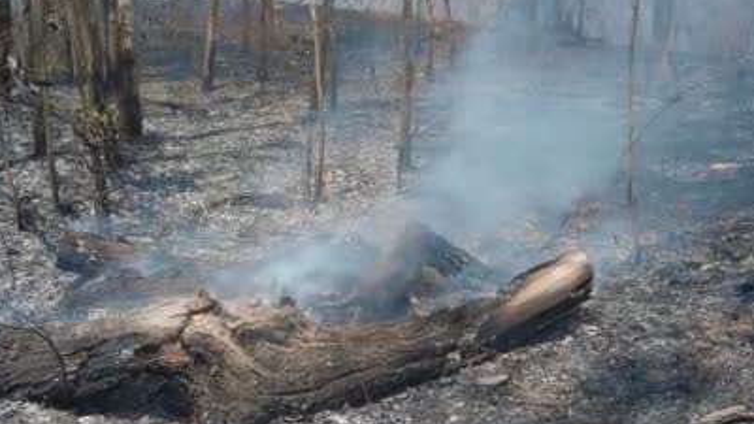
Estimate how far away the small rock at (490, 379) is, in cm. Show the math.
Endpoints: (474, 382), (509, 378)
Real size ≈ 22.8 cm
Size in the image = sqrt((509 - 474)^2 + (382 - 378)^2) = 35 px
Focal length ≈ 760 px
Distance from the camera = focal length * real size / size in the image = 760 * 22.8 / 35 = 495.1 cm
